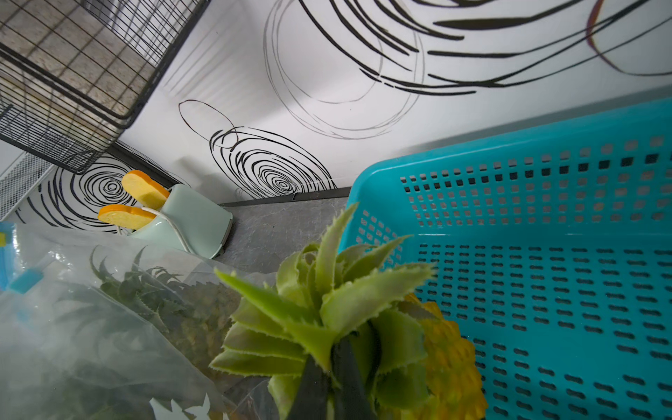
measured depth of the point at column 107, row 296: 8.8 inches
measured depth of the point at column 245, row 152: 19.8 inches
measured depth of the point at column 266, row 74: 12.5 inches
measured depth of the point at column 566, row 254: 8.5 inches
measured depth of the point at column 400, row 48: 9.4 inches
measured depth of the point at column 172, row 70: 14.4 inches
